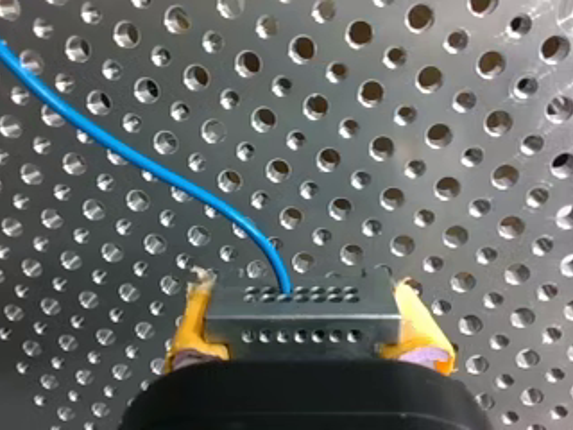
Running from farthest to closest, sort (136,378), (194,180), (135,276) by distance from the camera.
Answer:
(136,378) > (135,276) > (194,180)

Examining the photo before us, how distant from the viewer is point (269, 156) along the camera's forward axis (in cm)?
20.5

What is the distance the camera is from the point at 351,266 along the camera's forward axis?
8.56 inches

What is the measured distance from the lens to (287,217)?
21.9cm

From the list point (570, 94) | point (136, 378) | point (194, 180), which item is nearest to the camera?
point (570, 94)

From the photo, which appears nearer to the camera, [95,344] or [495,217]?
[495,217]

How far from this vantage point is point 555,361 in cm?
22.0

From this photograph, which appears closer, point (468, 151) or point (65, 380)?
point (468, 151)

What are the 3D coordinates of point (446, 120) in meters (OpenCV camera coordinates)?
(0.056, -0.033, 0.191)

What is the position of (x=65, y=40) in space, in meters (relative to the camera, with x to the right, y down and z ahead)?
(-0.081, -0.064, 0.200)

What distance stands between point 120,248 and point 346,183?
10.0cm

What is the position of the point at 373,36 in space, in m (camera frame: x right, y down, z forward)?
(0.029, -0.060, 0.184)

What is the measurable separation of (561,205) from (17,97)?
0.687ft

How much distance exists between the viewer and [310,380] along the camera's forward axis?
7.7 centimetres

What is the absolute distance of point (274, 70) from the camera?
193 mm

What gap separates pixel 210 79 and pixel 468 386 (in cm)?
16.6

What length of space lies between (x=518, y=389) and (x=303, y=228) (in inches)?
4.56

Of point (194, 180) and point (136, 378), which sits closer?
point (194, 180)

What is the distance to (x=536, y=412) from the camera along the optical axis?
0.231 metres

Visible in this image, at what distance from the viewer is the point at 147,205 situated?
221 mm

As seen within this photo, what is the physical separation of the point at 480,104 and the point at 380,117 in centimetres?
3.4

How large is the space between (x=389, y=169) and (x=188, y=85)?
0.263 feet

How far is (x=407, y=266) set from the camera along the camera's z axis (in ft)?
0.702
